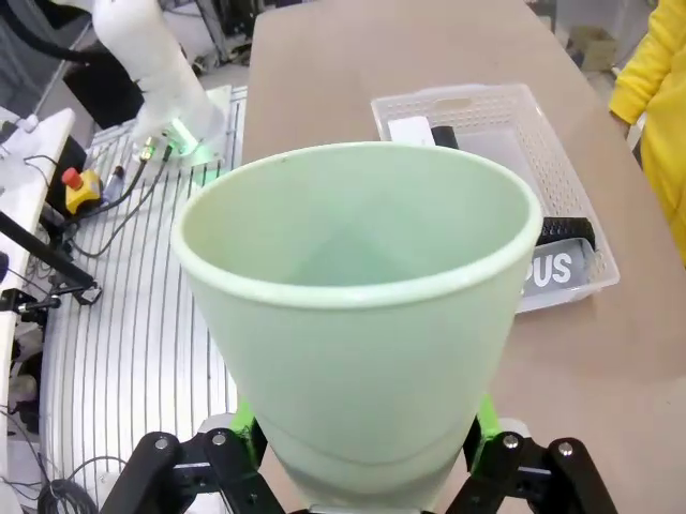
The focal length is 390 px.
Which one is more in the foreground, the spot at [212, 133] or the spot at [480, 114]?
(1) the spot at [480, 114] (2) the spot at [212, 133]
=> (1)
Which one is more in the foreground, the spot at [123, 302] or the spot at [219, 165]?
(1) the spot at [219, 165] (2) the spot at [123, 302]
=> (2)
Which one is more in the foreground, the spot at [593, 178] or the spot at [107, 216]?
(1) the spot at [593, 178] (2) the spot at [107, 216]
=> (1)
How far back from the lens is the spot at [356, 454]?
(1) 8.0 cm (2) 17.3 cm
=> (1)
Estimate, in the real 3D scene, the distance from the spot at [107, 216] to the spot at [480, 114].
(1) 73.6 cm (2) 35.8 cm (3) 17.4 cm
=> (1)
